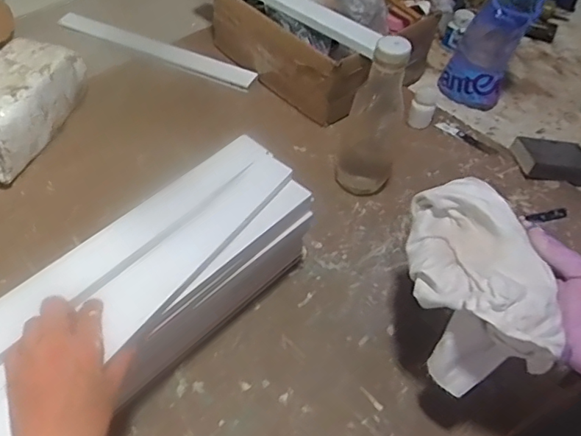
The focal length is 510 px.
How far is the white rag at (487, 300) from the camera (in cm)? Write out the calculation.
Opposite edges: (444, 183), (483, 381)
Physical size: about 19.3 cm
Size in the image = sqrt((483 - 444)^2 + (381 - 183)^2) = 202 px
Distance = focal length * physical size / size in the image = 510 * 19.3 / 202 = 48.7 cm
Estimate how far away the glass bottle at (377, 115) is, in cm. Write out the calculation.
Opposite edges: (392, 35), (357, 195)
Physical size: about 21.1 cm
Size in the image = sqrt((392 - 357)^2 + (195 - 35)^2) = 164 px
Distance = focal length * physical size / size in the image = 510 * 21.1 / 164 = 65.6 cm
